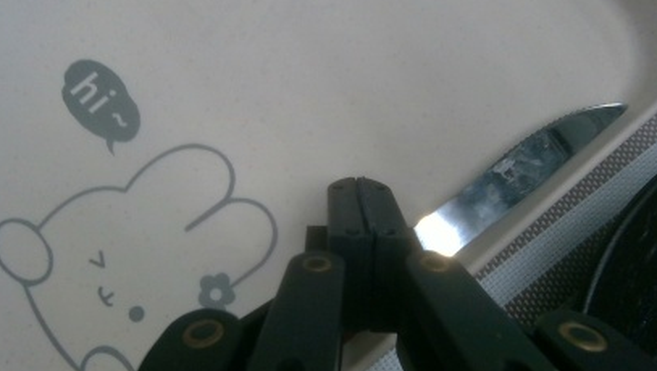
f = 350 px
Prompt: Range to the knife @ (515, 178) in inches? Answer in a sentence.
Response: Along the camera's viewing axis, the knife @ (515, 178) is 4.5 inches out.

Prompt: What is the true 3D distance from the knife @ (515, 178) to pixel (346, 237) in inches? Answer in a sentence.
Response: Measured point to point, the knife @ (515, 178) and pixel (346, 237) are 2.8 inches apart.

Prompt: Looking at this photo, what's the depth of pixel (636, 13) in inches? Answer in a sentence.
Response: Pixel (636, 13) lies at roughly 5.2 inches from the camera.

Prompt: how much further back is pixel (583, 23) compared to pixel (627, 236)
In inches, please. Answer in a sentence.
Response: Compared with pixel (627, 236), pixel (583, 23) is farther from the lens by 1.1 inches.

Prompt: between pixel (501, 176) and pixel (388, 260) which is further from camera
Answer in a sentence.
Response: Between pixel (501, 176) and pixel (388, 260), the more distant from the lens is pixel (501, 176).

